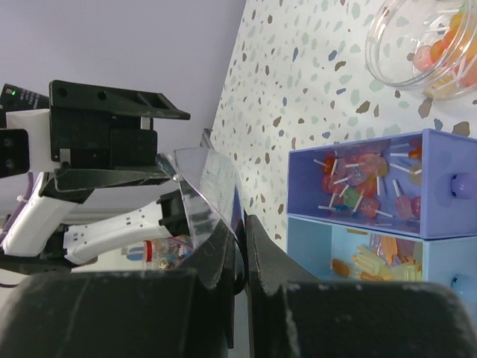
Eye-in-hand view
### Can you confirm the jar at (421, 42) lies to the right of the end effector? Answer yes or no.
Yes

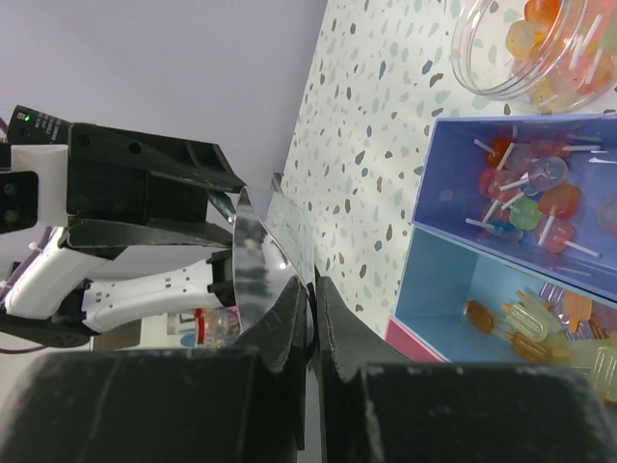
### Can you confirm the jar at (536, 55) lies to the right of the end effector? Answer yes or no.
Yes

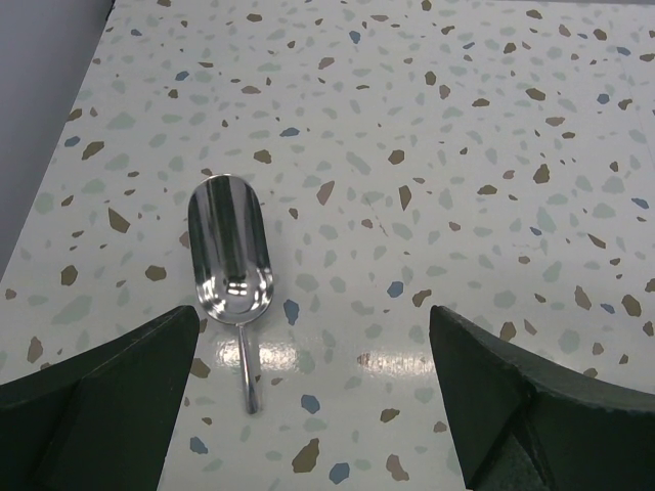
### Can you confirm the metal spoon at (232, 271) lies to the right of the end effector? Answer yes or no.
No

